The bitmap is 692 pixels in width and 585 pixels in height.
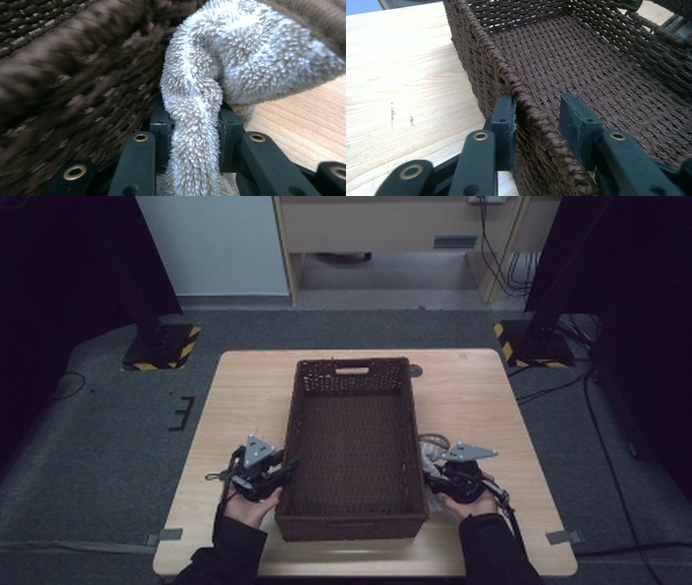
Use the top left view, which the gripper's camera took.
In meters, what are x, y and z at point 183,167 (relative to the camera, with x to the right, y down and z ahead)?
(0.005, 0.028, 0.072)

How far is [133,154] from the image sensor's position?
6.1cm

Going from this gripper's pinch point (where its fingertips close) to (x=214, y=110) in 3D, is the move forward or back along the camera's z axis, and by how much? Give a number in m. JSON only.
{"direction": "back", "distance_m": 0.031}

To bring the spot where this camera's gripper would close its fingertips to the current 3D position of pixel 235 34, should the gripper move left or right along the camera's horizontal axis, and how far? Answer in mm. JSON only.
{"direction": "right", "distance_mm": 18}

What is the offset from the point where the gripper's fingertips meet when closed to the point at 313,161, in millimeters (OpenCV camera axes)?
(97, 42, 20)

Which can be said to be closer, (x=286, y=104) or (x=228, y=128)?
(x=228, y=128)

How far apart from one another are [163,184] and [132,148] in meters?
0.02

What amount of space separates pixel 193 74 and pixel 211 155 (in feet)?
0.12

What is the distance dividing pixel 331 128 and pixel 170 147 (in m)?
0.15

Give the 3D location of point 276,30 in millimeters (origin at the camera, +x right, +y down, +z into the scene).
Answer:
(41, -27, 70)

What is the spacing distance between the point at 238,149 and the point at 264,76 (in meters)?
0.03

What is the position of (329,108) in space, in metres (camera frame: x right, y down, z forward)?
(0.136, 0.010, 0.152)

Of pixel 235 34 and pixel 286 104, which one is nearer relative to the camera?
pixel 235 34

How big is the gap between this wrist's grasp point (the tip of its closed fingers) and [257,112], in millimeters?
83

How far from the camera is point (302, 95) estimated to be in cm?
16.3

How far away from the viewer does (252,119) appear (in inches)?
6.16

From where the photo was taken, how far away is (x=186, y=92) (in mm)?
82

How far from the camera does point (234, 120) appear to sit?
0.08m

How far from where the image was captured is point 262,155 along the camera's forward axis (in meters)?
0.06

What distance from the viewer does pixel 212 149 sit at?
0.07 meters

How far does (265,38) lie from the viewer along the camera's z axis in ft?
0.24

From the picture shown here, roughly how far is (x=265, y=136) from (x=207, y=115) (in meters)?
0.03

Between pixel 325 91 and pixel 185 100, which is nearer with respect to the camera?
pixel 185 100

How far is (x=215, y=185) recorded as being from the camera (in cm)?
7.2
